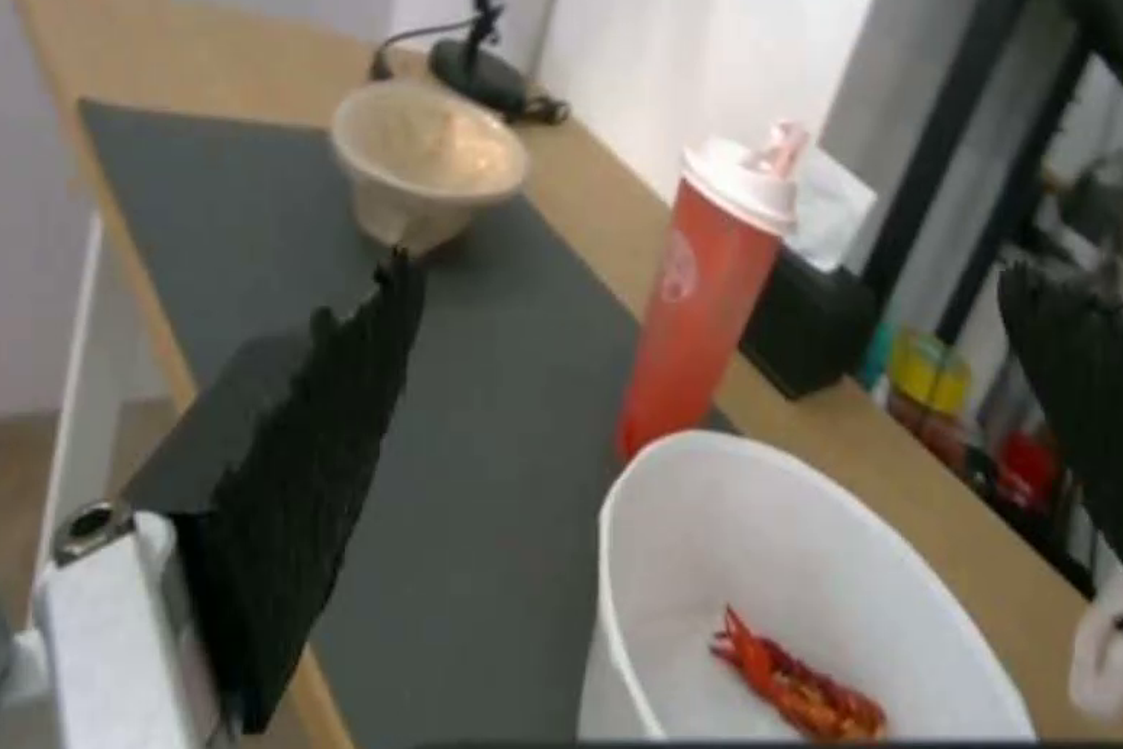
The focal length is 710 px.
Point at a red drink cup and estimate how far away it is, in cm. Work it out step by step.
Pixel: (732, 212)
Edges: (651, 294), (746, 319)
Apparent span = sqrt((746 - 651)^2 + (319 - 294)^2) = 98 px
Physical span: about 6.9 cm
Depth = focal length * physical span / apparent span = 710 * 6.9 / 98 = 50.0 cm
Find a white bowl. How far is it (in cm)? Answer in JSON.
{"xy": [428, 157], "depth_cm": 68.9}
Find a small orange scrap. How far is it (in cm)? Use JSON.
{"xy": [829, 712], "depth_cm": 39.9}
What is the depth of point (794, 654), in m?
0.43
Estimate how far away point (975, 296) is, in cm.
141.4
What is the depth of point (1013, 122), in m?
1.34
